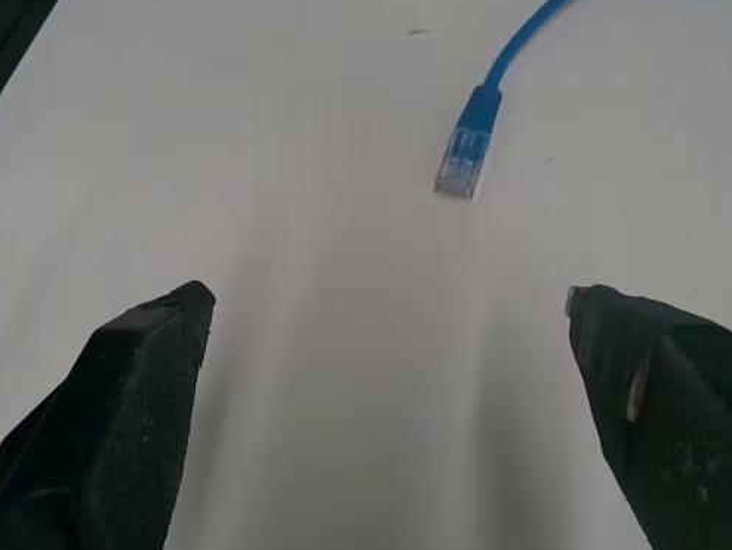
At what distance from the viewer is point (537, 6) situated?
0.21 metres

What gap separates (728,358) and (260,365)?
0.364 feet

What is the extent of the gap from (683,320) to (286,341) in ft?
0.34

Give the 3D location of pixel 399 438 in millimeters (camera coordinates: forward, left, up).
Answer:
(145, -8, -40)

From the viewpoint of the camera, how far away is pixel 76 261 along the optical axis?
0.563ft

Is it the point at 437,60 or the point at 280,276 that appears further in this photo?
the point at 437,60

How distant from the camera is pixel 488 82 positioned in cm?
19.3

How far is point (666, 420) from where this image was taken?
0.246ft

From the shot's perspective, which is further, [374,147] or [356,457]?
[374,147]

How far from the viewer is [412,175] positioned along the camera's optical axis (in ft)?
0.59

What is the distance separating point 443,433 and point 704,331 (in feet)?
0.26

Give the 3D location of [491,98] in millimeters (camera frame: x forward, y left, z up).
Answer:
(185, -40, 56)

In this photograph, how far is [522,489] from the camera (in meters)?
0.14

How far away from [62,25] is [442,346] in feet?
0.65

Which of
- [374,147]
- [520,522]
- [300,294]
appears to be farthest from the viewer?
[374,147]

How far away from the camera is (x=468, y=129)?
0.18 m

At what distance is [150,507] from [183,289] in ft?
0.13

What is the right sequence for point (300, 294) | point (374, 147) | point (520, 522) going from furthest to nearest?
point (374, 147)
point (300, 294)
point (520, 522)

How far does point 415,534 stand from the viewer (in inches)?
5.29

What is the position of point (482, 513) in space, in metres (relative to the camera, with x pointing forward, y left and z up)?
(0.136, -0.026, -0.055)

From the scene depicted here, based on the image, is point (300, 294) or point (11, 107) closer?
point (300, 294)

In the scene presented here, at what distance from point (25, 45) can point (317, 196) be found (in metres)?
0.14

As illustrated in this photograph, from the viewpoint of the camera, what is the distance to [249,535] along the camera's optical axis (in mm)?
134
